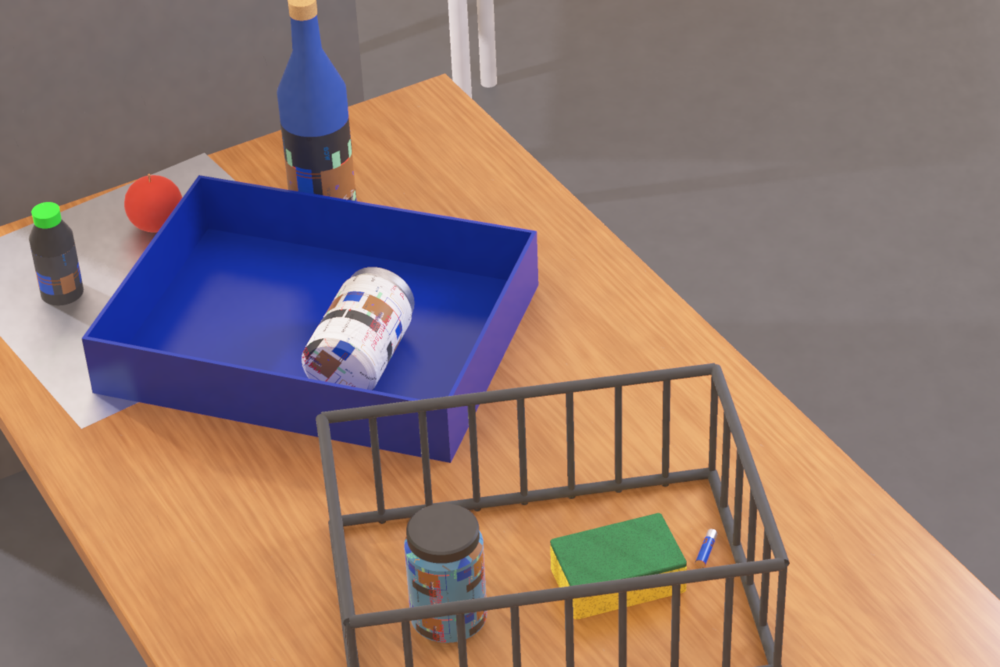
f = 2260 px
Question: Guess how far the battery @ (706, 548) is from the lens. Give it in centimetres.
Answer: approx. 216 centimeters

Question: From the camera, how far is the jar @ (360, 329), in centimetres?
Answer: approx. 232 centimeters

Question: Quick sanity check: the surface at (473, 389) more than 100 centimeters out from the camera?
Answer: yes

Question: How far into the scene is the bottle @ (55, 256), counting from the camera, in centimetres?
Answer: approx. 246 centimeters

Question: What's nearer the camera in this picture, the surface at (926, 312) or the surface at (254, 384)?
Answer: the surface at (254, 384)

Question: Find the distance between the surface at (471, 147) and the camera. Give it in centimetres.
Answer: approx. 271 centimeters

